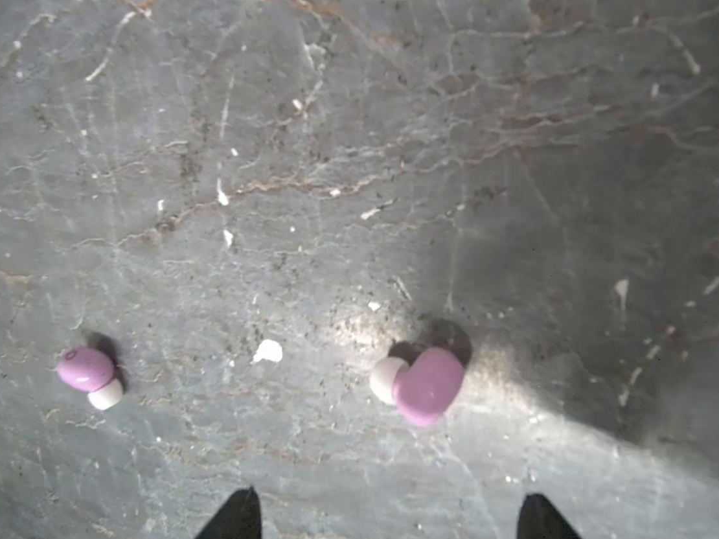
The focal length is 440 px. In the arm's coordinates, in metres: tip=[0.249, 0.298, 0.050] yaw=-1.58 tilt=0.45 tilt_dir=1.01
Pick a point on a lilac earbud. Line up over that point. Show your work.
Lilac earbud: pixel (87, 367)
Where the gripper would land: (447, 415)
Gap right in the picture ≈ -0.147 m
Gap up in the picture ≈ -0.007 m (measured in the arm's xy plane; from this camera angle, the point appears above the landing spot)
Picture right, in the arm's axes = (cos(yaw), sin(yaw)) = (cos(-1.58), sin(-1.58)) = (-0.009, -1.000)
Picture up, in the arm's axes = (-sin(yaw), cos(yaw)) = (1.000, -0.009)
Move = gap right × picture right + gap up × picture up = -0.147 × (-0.009, -1.000) + (-0.007) × (1.000, -0.009) = (-0.006, 0.147) m
Target = tip + move = (0.249, 0.298) + (-0.006, 0.147) = (0.243, 0.445) m
Length of the move = √((-0.006)² + 0.147²) = 0.147 m
Lined up to begin with (within 0.02 m)? 0.147 ≥ 0.02, so no
